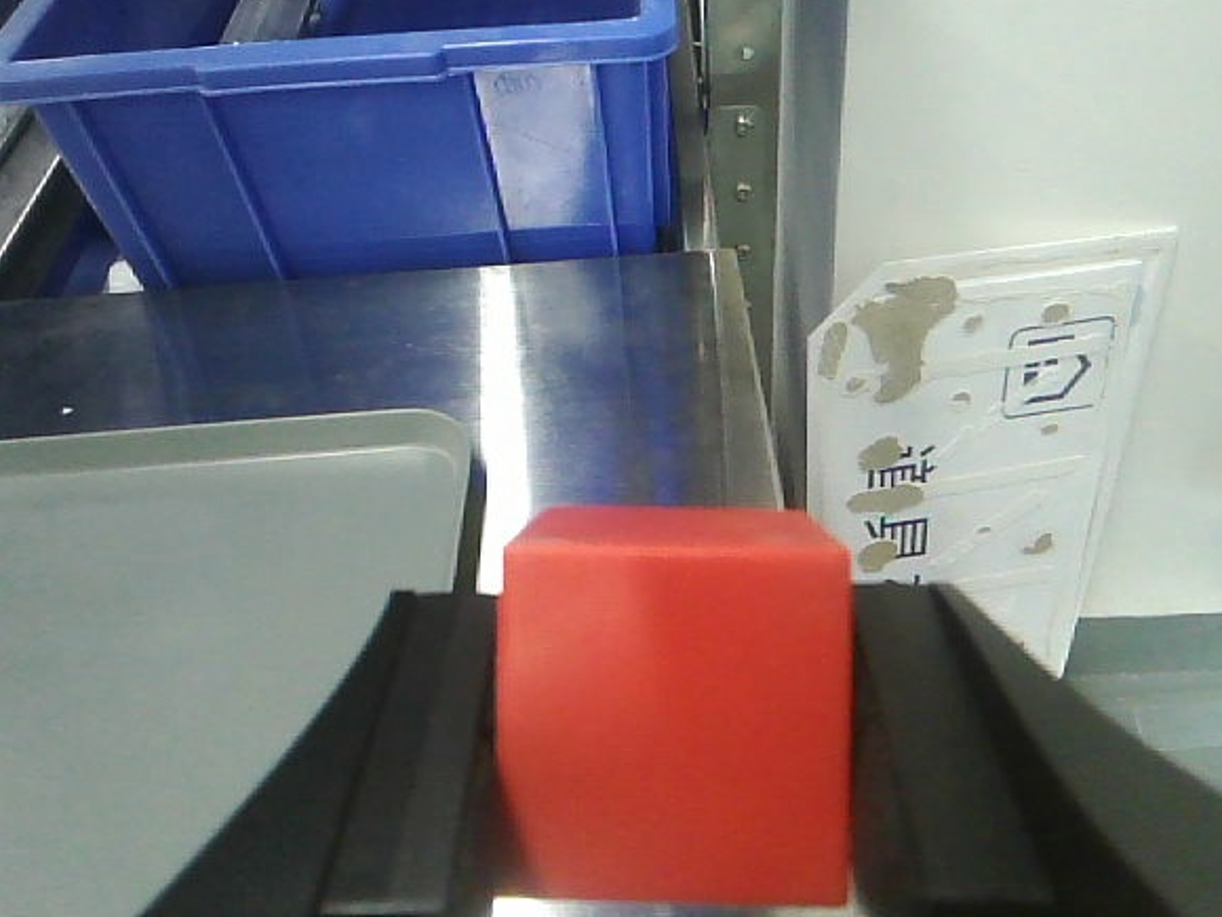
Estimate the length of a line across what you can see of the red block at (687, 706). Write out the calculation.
Physical span ≈ 3.3 cm
Edge pixels: (495, 704), (851, 708)
Span in pixels = √((851 − 495)² + (708 − 704)²) = 356 px
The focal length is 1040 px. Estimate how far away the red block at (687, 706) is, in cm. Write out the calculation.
Distance from the camera = focal length × physical span ÷ span in pixels = 1040 × 3.3 ÷ 356 = 9.6 cm
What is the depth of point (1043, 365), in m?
0.927
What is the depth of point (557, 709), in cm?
9.5
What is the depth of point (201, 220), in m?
0.586
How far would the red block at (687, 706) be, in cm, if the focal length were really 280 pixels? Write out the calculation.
Distance from the camera = focal length × physical span ÷ span in pixels = 280 × 3.3 ÷ 356 = 2.6 cm
